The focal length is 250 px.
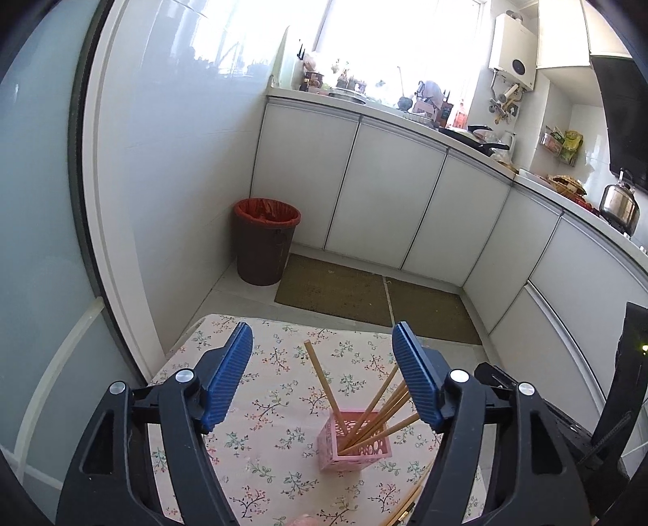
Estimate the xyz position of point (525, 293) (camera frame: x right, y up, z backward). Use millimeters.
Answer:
(815, -117, -764)

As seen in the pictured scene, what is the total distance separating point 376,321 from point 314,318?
265 mm

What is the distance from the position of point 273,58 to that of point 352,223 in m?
0.83

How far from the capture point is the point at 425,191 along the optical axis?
1.01m

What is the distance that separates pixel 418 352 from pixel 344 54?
1787 mm

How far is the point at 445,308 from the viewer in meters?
1.19

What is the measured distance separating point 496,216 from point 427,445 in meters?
1.12

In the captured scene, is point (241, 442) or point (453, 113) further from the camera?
point (453, 113)

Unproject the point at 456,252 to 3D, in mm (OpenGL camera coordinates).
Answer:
(683, 60, -1157)

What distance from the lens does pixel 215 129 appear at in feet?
1.91

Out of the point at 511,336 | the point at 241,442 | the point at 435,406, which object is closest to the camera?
the point at 435,406

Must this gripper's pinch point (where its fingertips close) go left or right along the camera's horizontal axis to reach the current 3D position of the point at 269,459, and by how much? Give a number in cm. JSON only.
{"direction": "left", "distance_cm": 8.1}

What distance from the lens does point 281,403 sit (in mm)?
372

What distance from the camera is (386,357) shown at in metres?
0.50

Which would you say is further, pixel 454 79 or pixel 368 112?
pixel 454 79

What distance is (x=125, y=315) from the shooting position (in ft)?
0.87

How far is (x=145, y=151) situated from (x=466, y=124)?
1707 millimetres

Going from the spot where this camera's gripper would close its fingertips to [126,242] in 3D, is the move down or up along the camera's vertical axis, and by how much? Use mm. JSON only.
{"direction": "up", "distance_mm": 63}

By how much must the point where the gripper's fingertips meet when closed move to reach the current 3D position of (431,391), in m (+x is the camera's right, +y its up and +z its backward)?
(0.041, -0.013, 0.052)

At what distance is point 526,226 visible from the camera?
0.81 m

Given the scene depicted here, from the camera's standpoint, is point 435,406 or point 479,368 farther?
point 479,368

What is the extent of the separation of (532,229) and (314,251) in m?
1.04

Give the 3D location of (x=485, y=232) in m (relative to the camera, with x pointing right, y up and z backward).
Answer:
(0.824, 0.161, -1.076)

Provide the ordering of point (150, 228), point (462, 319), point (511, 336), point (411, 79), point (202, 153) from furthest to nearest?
point (411, 79) > point (462, 319) > point (511, 336) > point (202, 153) > point (150, 228)

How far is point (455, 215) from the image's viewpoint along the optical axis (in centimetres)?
105.6

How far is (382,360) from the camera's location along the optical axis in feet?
1.61

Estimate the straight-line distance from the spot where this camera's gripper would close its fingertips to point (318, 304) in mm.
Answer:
887
